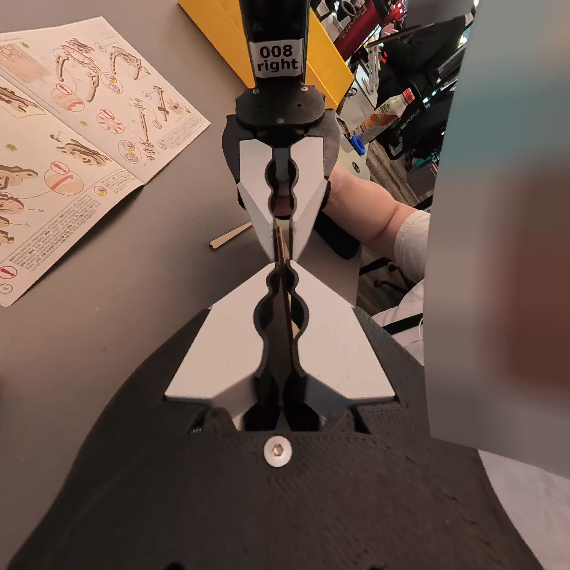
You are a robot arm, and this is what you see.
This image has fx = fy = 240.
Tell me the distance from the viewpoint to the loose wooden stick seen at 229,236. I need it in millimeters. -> 287 mm.
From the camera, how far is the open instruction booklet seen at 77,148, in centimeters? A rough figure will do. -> 20 cm.
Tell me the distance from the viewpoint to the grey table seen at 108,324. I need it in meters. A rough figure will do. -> 0.19 m.
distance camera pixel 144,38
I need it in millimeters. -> 298 mm.
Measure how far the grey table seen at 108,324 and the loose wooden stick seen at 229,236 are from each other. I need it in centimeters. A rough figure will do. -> 15 cm.
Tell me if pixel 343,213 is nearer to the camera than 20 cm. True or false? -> False.
